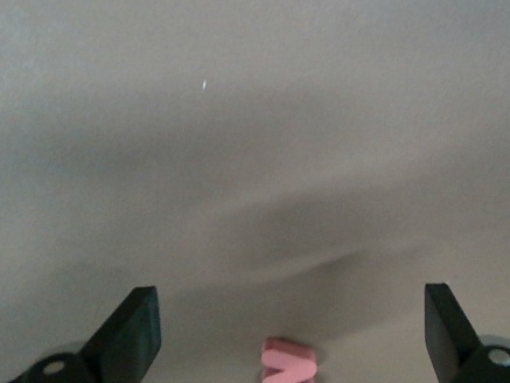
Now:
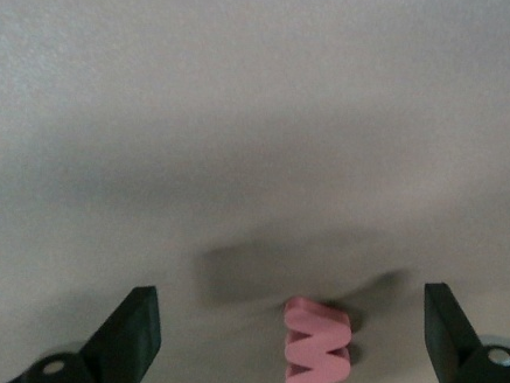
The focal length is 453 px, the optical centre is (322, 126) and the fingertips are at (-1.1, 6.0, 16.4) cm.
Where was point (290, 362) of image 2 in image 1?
out of view
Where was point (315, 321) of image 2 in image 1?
[287, 358]
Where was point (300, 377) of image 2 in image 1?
out of view
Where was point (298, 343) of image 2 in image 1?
[272, 377]
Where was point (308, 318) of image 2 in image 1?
[281, 356]
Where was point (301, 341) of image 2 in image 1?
[275, 375]
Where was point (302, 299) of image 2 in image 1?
[277, 340]
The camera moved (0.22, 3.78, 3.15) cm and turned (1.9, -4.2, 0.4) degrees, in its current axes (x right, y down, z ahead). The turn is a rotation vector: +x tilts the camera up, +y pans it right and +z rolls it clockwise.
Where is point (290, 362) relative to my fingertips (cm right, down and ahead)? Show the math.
Match in image 1: out of view, so can't triangulate
Depth ≈ 16.2 cm
Right of the camera = (x - centre x) · depth / focal length = (290 - 322) · 16.2 / 453 = -1.1 cm
Down from the camera = (y - centre y) · depth / focal length = (362 - 126) · 16.2 / 453 = 8.4 cm
Offset = (right, down, depth) - fingertips = (-1.1, 8.4, 16.2) - (-1.1, 6.0, 16.4) = (0.0, 2.4, -0.2) cm
If I closed now, would that point be between the fingertips? no
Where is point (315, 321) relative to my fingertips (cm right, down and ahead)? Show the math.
Match in image 1: (287, 358)
Lens distortion: small
With the camera's turn undone = (287, 358) rotated by (-1.9, 4.2, -0.4) degrees = (322, 377)
Disparity in y = 377 - 321 = 56 px
Pixels from centre = 377 - 126 = 251 px
Depth = (focal length · move down - pixels from centre · move ahead) / disparity = (453 · 3.78 - 251 · 3.15) / 56 = (1712.34 - 790.65) / 56 = 921.69 / 56 = 16.5 cm
Right of the camera = (x - centre x) · depth / focal length = (315 - 322) · 16.5 / 453 = -0.3 cm
Down from the camera = (y - centre y) · depth / focal length = (321 - 126) · 16.5 / 453 = 7.1 cm
Offset = (right, down, depth) - fingertips = (-0.3, 7.1, 16.5) - (-1.1, 6.0, 16.4) = (0.8, 1.1, 0.1) cm
If I closed now, would that point be between the fingertips? maybe
